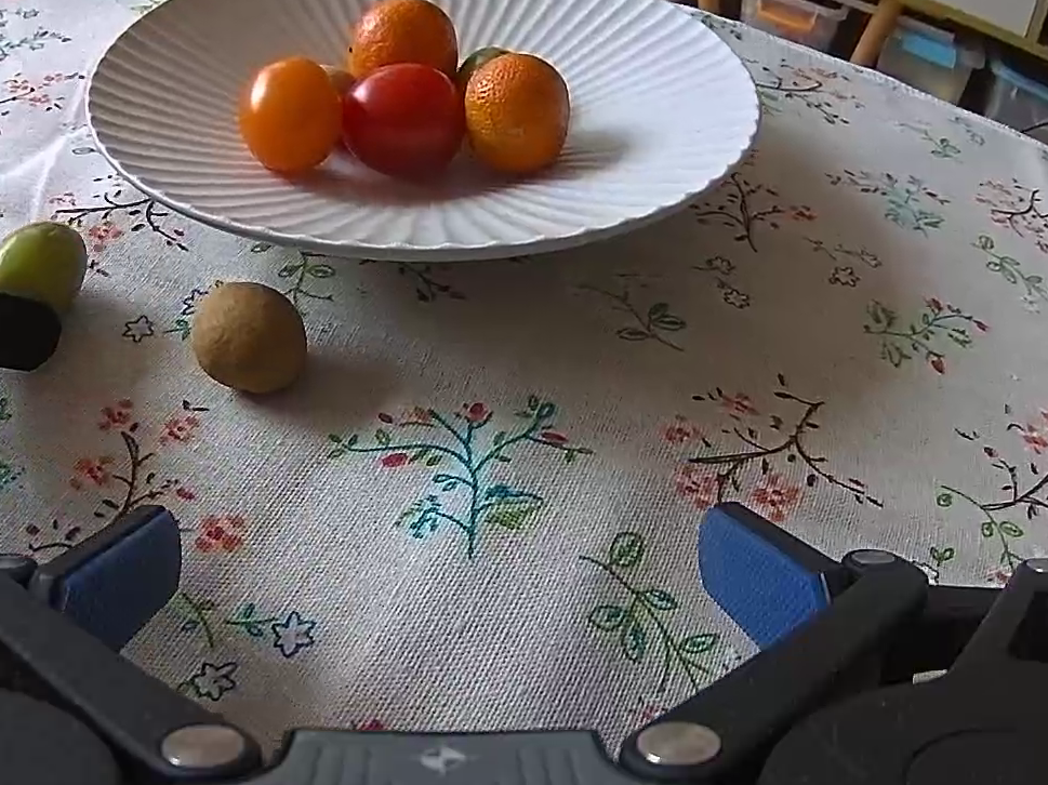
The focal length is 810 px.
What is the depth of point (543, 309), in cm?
21.3
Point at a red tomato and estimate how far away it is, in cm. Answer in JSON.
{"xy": [403, 119], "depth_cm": 22.9}
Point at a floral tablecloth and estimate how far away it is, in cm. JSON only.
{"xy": [879, 397], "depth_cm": 19.6}
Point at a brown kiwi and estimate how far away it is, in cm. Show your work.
Location: (247, 338)
Edges: (189, 338), (306, 338)
Apparent size = 306 - 189 = 117 px
Actual size ≈ 2.7 cm
Depth = focal length × actual size / apparent size = 810 × 2.7 / 117 = 18.7 cm
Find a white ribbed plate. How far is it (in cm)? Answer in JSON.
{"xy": [660, 148], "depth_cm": 22.4}
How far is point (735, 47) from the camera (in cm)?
35.0
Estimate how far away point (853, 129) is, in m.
0.313
